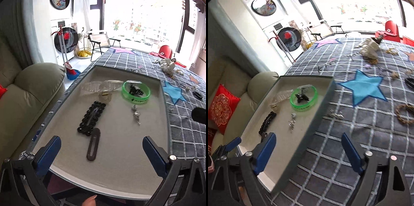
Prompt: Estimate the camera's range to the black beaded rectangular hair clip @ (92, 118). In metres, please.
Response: 0.18m.

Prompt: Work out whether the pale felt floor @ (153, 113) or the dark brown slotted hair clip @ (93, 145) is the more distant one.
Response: The pale felt floor.

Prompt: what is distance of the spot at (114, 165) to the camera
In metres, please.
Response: 0.13m.

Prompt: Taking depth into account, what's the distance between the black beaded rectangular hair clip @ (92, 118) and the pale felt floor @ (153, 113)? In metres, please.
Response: 0.14m.

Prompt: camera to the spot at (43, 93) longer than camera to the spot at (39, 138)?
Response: Yes.

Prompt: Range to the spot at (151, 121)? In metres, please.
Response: 0.19m.

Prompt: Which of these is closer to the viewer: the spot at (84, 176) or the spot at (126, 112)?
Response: The spot at (84, 176).

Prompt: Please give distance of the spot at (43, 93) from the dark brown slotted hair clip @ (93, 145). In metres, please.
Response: 0.38m.

